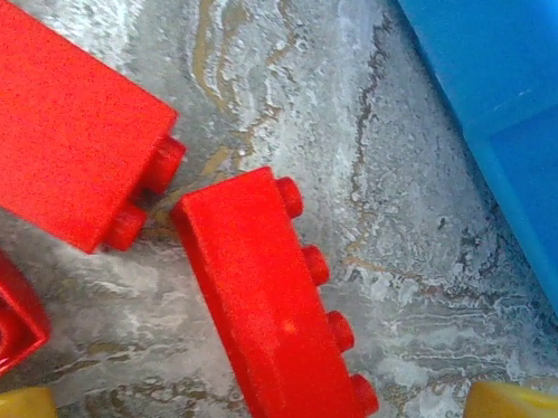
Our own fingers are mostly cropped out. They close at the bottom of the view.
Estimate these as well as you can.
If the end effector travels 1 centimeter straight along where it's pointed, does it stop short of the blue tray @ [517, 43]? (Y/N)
Y
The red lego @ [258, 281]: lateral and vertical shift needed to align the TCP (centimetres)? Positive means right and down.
(-0.1, -2.6)
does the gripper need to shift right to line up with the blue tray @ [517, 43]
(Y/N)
Y
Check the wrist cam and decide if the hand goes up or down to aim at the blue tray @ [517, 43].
up
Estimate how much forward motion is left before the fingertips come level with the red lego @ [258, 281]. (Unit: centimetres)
0.8
